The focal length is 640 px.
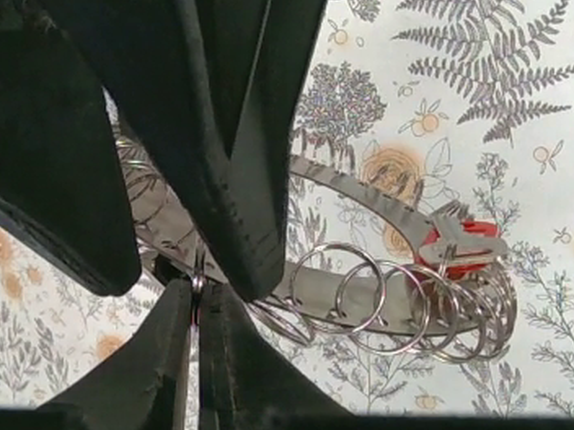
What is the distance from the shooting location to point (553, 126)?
0.387 metres

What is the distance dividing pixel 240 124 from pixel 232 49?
1.1 cm

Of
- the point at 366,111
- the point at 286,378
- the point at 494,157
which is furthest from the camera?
the point at 366,111

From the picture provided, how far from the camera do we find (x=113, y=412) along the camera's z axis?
0.234ft

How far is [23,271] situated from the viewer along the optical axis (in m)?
0.609

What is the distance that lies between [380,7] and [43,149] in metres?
0.344

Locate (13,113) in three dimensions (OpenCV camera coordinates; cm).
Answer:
(-4.5, -1.7, 9.9)

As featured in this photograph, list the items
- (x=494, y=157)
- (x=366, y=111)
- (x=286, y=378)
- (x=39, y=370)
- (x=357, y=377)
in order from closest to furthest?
(x=286, y=378) < (x=494, y=157) < (x=366, y=111) < (x=357, y=377) < (x=39, y=370)

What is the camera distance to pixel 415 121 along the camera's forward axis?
419 mm

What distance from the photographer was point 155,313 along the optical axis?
11.5 cm

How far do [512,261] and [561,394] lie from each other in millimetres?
91

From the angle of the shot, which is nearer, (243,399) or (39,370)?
(243,399)

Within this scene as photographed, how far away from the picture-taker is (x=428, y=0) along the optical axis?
0.399m

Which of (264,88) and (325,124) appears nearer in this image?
(264,88)

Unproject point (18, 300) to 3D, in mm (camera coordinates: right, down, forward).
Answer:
(-275, 88, 622)

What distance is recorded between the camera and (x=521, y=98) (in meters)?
0.391

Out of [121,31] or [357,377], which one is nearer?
[121,31]

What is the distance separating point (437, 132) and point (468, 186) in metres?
0.039

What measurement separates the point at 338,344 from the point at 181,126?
0.420 meters

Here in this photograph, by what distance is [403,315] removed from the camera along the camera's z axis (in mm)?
173

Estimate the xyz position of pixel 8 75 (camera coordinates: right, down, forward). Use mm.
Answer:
(-45, -23, 98)

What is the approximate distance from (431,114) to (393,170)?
4.3 centimetres

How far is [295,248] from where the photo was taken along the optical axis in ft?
1.558
